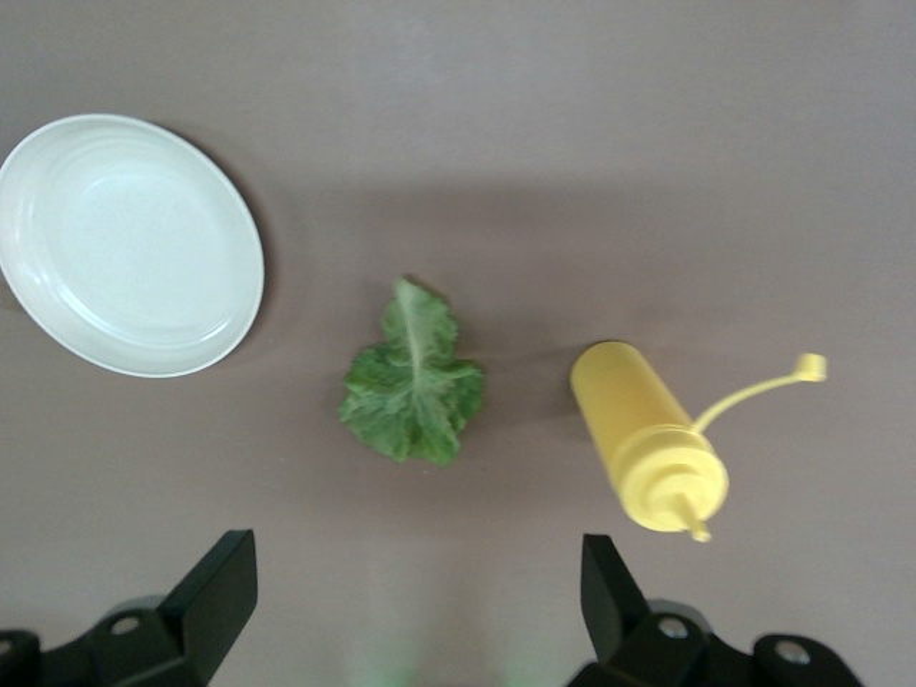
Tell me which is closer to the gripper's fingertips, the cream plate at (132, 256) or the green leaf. green leaf
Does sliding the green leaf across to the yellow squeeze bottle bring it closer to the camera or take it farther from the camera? closer
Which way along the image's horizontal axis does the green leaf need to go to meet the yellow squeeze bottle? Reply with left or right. right
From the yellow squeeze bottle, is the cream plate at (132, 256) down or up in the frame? up
